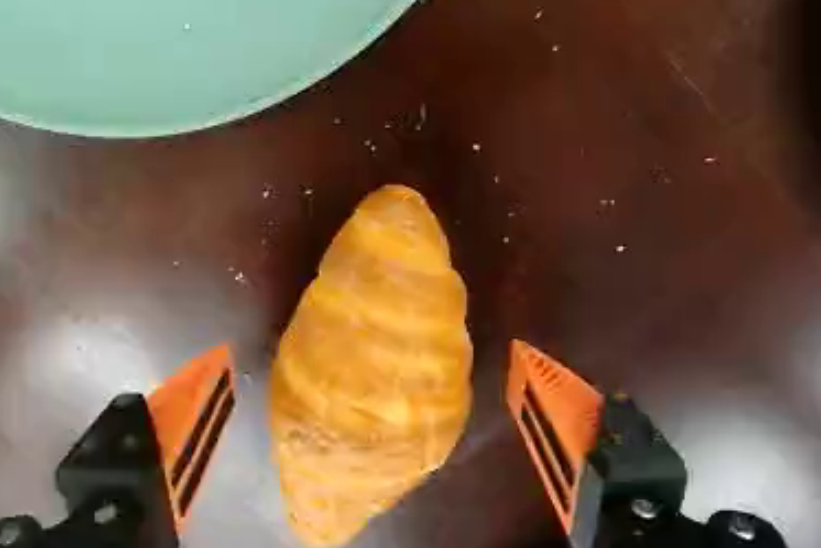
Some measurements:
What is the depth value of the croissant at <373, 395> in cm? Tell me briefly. I'd estimate 15.9 centimeters.
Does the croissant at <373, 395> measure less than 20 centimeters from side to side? Yes.
